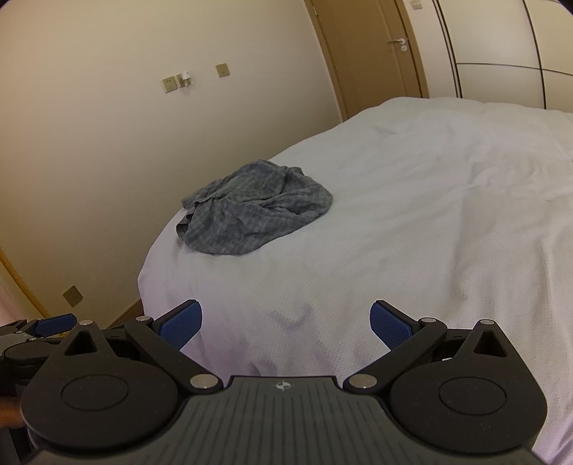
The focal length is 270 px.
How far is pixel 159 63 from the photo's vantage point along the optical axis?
3.844 ft

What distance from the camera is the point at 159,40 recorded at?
1113 millimetres

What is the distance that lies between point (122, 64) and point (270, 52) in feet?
3.680

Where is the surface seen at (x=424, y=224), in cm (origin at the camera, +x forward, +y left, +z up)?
(35.9, -19.9, 3.0)

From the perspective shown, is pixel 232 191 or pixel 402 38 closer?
pixel 232 191

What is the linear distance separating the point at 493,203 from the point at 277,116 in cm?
181.9

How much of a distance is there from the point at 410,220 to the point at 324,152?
0.420 m

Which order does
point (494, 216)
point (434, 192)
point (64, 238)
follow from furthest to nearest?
point (64, 238) > point (434, 192) > point (494, 216)

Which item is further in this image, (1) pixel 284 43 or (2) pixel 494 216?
(1) pixel 284 43

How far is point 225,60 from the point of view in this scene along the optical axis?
1.450m

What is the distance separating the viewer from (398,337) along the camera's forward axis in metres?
0.104

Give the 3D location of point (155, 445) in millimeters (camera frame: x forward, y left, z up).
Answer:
(34, 25, -38)

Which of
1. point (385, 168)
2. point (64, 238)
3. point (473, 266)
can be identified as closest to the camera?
point (473, 266)

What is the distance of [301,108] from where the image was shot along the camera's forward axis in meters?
1.991

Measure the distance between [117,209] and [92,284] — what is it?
0.437 m

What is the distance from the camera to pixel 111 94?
1.032 meters

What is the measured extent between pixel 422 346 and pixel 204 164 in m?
1.696

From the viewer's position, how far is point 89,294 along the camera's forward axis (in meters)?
1.149

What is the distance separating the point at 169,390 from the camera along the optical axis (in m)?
0.050

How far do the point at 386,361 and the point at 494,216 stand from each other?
38.8 cm

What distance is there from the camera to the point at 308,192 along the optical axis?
1.482 ft

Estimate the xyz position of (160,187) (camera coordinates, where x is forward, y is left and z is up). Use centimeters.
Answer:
(139.9, 75.4, 33.4)

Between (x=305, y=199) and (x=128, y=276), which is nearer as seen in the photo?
(x=305, y=199)
